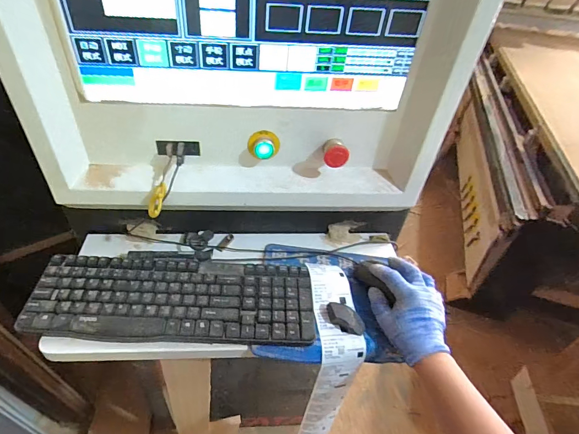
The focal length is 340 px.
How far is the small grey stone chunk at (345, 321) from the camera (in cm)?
50.0
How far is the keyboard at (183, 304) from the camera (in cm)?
49.4
